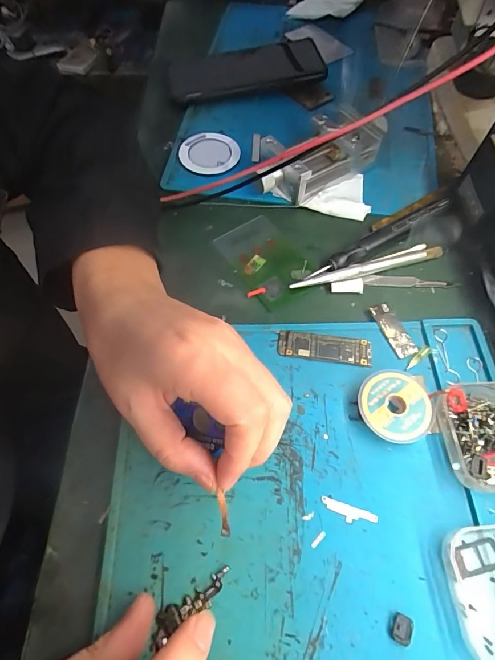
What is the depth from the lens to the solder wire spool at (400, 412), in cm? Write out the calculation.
Edges: (357, 407), (433, 407)
Real span parallel to the image plane ≈ 4.8 cm
Apparent span = 433 − 357 = 76 px
Focal length ≈ 370 px
Depth = focal length × real span ÷ apparent span = 370 × 4.8 ÷ 76 = 23.4 cm
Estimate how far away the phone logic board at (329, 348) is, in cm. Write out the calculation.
Edges: (277, 342), (371, 354)
Real span parallel to the image plane ≈ 6.7 cm
Apparent span = √((371 − 277)² + (354 − 342)²) = 95 px
Depth = focal length × real span ÷ apparent span = 370 × 6.7 ÷ 95 = 26.1 cm
